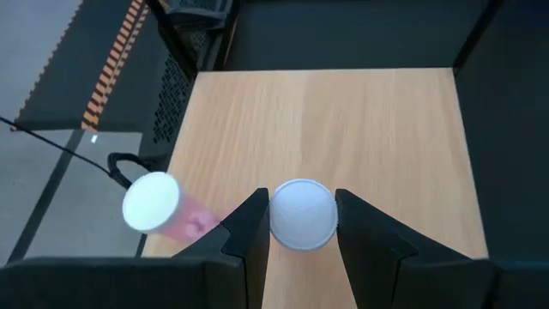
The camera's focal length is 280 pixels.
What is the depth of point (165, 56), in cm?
72.7
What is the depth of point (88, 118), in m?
1.44
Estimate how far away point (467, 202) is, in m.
0.16
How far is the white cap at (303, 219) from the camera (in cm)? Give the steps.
Actual size: about 2.6 cm
Opposite edges: (303, 179), (303, 250)
Size in pixels = 250 - 179 = 71 px
Depth = focal length * actual size / size in pixels = 280 * 2.6 / 71 = 10.3 cm
